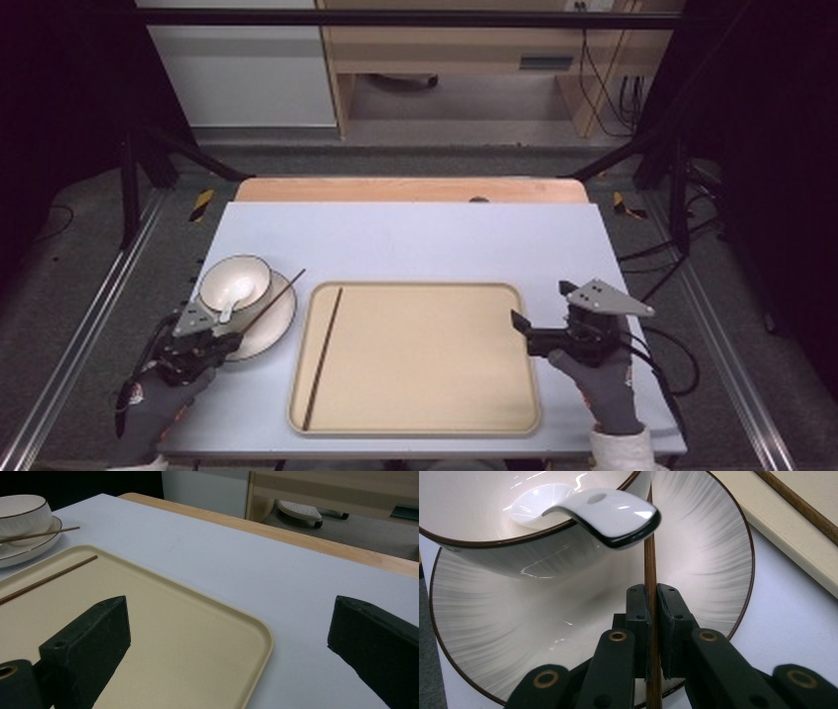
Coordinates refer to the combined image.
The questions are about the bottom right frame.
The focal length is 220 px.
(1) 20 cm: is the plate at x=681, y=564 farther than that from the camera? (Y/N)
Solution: N
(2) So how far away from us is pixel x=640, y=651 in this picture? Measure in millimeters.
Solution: Maybe 77 mm.
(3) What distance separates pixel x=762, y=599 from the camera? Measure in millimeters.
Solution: Close to 132 mm.
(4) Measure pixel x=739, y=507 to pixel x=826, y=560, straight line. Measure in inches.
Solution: It's about 2.7 in.
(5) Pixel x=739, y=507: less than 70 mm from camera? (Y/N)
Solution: N
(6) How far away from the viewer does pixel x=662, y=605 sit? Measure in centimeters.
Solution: Looks like 8.6 cm.
